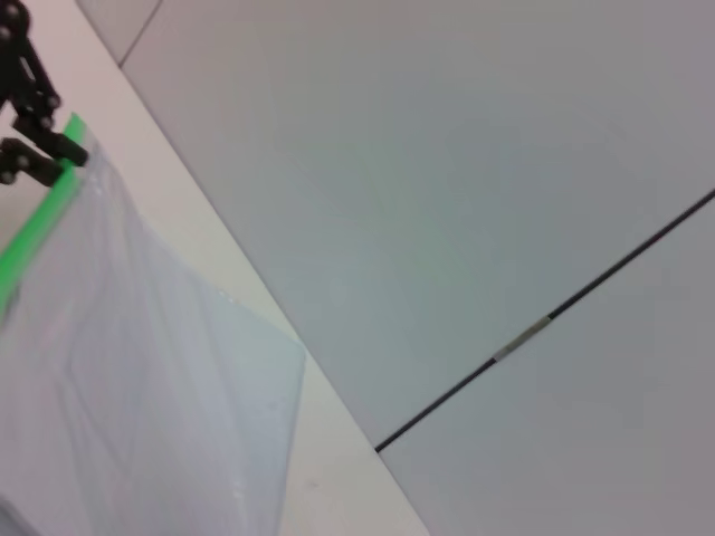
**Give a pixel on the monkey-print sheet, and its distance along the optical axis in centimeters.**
I can't spot any monkey-print sheet.

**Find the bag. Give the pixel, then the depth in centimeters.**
(x=135, y=381), 37.4 centimeters

